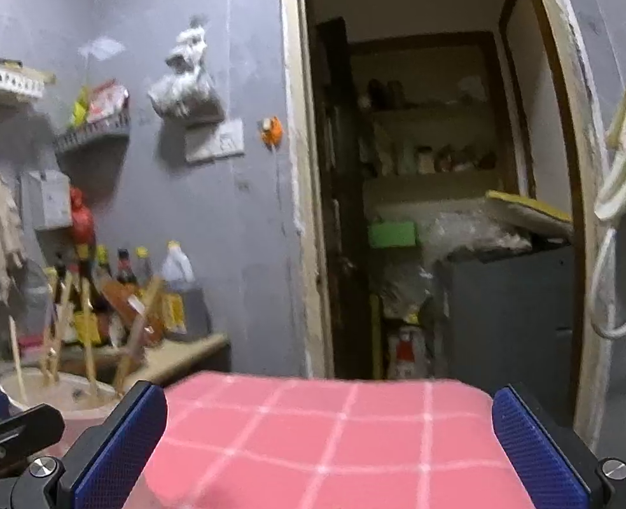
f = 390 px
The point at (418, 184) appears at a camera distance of 2.134 metres.
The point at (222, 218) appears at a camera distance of 0.990 metres.
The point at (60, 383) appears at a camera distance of 0.336 metres.
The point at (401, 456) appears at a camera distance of 0.370 metres.
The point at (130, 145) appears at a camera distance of 1.059 metres.
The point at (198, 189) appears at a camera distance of 1.002 metres.
